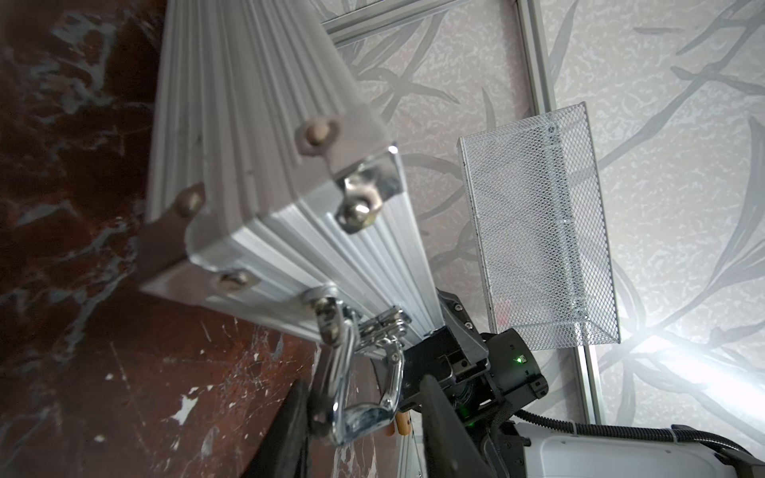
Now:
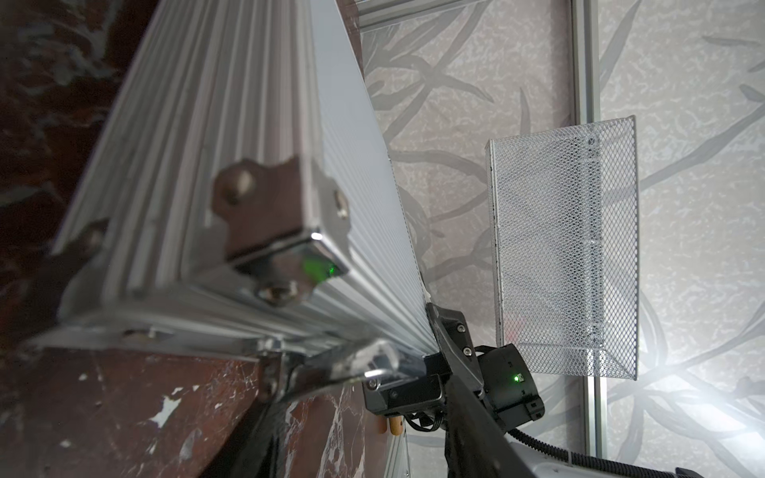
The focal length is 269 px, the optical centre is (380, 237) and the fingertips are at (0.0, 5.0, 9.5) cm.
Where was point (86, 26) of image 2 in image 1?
[86, 61]
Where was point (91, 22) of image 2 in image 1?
[89, 58]
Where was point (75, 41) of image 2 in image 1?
[78, 74]
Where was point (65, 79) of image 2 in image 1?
[72, 108]
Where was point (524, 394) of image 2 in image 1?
[527, 375]
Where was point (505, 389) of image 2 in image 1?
[510, 371]
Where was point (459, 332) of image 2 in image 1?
[458, 311]
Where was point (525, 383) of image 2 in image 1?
[527, 363]
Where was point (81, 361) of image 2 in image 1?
[107, 361]
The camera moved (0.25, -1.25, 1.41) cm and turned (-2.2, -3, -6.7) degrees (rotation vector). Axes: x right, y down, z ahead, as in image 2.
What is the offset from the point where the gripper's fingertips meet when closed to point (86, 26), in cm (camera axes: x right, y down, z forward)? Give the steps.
Match in image 1: (86, 61)
Lens distortion: small
Without the rotation = (86, 61) rotated by (2.2, 3, 6.7) degrees = (130, 24)
Parallax in x = 130 - 86 = 44 px
Pixels from centre = 130 - 380 = -250 px
Depth = (focal length * move right - pixels from centre * move ahead) / parallax = (269 * 0.25 - (-250) * 1.41) / 44 = (67.25 - (-352.5)) / 44 = 419.75 / 44 = 9.5 cm
Right of the camera: about -10.5 cm
Down from the camera: about -7.1 cm
Offset = (right, down, depth) - fingertips = (-10.5, -7.1, 9.5) - (0.0, 5.0, 9.5) = (-10.5, -12.1, 0.0) cm
Between the fingers? no
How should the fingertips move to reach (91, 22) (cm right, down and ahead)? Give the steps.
Match in image 1: (89, 58)
Lens distortion: small
Without the rotation = (89, 58) rotated by (2.2, 3, 6.7) degrees = (133, 21)
Parallax in x = 133 - 91 = 42 px
Pixels from centre = 133 - 380 = -247 px
Depth = (focal length * move right - pixels from centre * move ahead) / parallax = (269 * 0.25 - (-247) * 1.41) / 42 = (67.25 - (-348.27)) / 42 = 415.52 / 42 = 9.9 cm
Right of the camera: about -10.7 cm
Down from the camera: about -7.4 cm
Offset = (right, down, depth) - fingertips = (-10.7, -7.4, 9.9) - (0.0, 5.0, 9.5) = (-10.7, -12.4, 0.4) cm
Between the fingers? no
